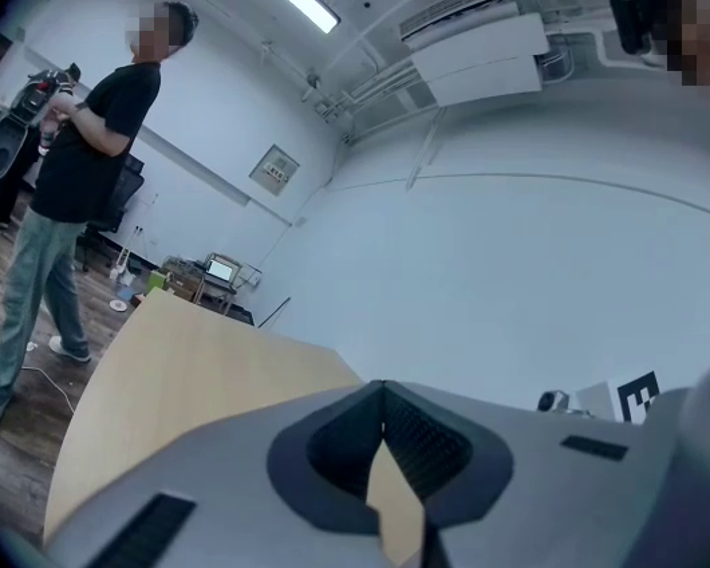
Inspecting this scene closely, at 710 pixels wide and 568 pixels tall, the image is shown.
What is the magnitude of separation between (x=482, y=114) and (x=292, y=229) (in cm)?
253.7

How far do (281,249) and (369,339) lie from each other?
6.669 feet

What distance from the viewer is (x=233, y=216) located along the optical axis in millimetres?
2307

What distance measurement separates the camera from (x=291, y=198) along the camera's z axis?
2.564 metres

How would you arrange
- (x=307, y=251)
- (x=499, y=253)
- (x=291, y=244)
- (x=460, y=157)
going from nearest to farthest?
(x=499, y=253) → (x=460, y=157) → (x=307, y=251) → (x=291, y=244)

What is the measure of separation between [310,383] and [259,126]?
2865mm

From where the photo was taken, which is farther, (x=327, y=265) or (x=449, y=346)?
(x=327, y=265)

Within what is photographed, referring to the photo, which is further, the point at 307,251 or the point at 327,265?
the point at 307,251

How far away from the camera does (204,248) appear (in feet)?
7.356

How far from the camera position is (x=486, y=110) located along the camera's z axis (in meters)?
1.211

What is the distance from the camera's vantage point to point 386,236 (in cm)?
136.6

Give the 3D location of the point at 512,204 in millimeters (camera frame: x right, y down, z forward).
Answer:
(795, -414, 811)

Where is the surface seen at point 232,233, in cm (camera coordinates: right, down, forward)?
(-155.9, -62.6, 236.0)

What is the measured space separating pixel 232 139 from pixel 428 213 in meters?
2.459

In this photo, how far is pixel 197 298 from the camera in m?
1.929

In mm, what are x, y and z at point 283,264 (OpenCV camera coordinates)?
(-884, -237, 2445)

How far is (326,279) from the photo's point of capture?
1669 mm

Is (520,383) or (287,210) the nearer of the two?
(520,383)

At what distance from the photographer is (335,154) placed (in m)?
2.631

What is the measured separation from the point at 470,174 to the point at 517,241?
0.609 meters

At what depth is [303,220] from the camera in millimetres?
2626

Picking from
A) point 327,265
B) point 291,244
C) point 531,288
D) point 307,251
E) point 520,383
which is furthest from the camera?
point 291,244

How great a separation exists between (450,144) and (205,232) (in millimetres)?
2800
